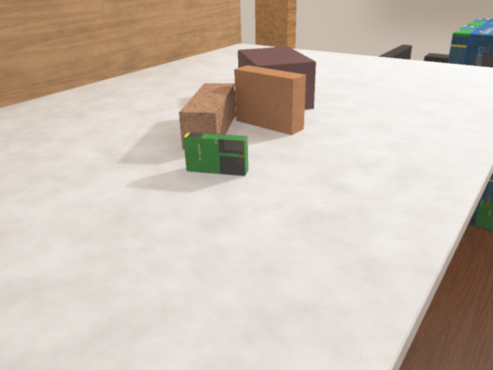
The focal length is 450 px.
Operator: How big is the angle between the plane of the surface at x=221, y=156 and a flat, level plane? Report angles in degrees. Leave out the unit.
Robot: 90
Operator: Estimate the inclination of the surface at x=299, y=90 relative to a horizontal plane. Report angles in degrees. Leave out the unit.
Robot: 90
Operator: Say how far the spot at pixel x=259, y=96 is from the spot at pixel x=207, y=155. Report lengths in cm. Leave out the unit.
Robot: 21.9
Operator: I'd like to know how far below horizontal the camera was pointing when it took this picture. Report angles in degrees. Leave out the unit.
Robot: 27
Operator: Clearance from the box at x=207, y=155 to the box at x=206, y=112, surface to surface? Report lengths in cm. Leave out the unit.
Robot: 6.5
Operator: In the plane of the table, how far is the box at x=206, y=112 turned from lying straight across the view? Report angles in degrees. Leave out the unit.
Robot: 82
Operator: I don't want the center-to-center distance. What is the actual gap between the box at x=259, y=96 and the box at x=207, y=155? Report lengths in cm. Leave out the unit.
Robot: 16.6
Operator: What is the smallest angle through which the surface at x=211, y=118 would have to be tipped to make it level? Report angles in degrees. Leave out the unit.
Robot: 89
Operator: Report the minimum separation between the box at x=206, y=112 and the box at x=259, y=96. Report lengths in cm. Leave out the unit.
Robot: 0.6
